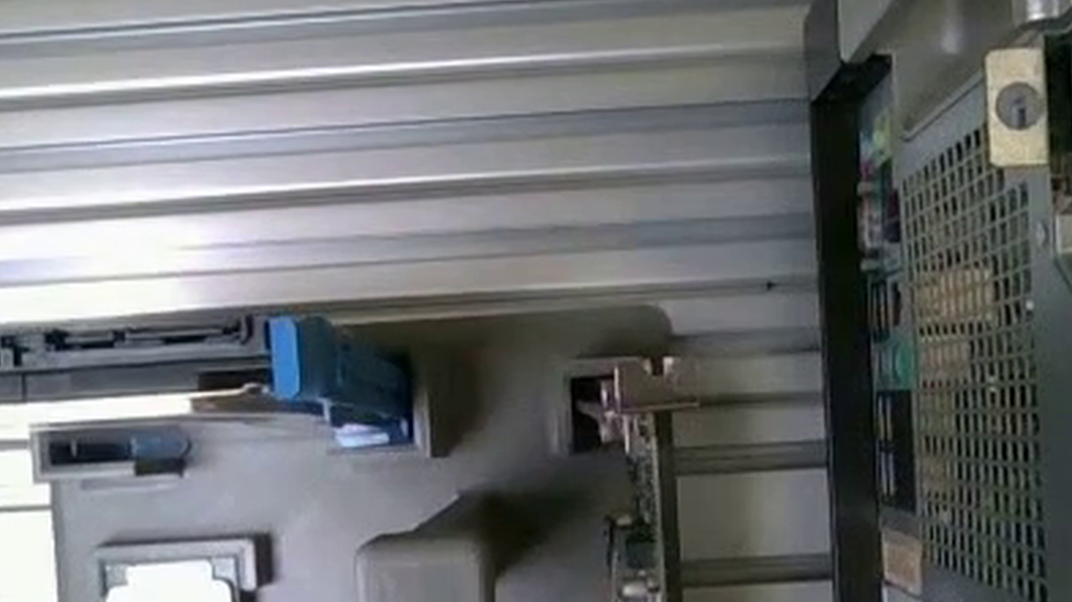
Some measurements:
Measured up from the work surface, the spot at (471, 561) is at 0.143 meters.
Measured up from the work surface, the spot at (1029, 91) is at 0.156 meters.
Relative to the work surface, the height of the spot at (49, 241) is 0.000 meters.
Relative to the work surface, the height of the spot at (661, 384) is 0.124 meters.
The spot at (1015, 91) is 0.156 meters above the work surface.
